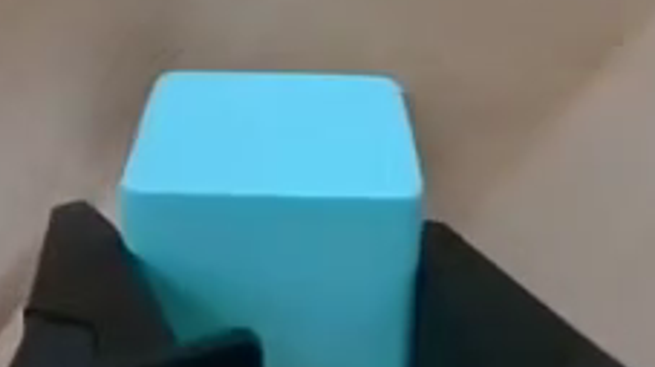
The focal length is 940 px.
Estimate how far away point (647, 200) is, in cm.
13.9
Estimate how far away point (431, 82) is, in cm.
12.8
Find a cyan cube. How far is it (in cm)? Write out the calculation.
Pixel: (272, 186)
Opposite edges: (137, 254), (416, 254)
Size in pixels = 416 − 137 = 279 px
Real size ≈ 2.8 cm
Distance from the camera = focal length × real size ÷ size in pixels = 940 × 2.8 ÷ 279 = 9.4 cm
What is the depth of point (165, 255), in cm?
9.3
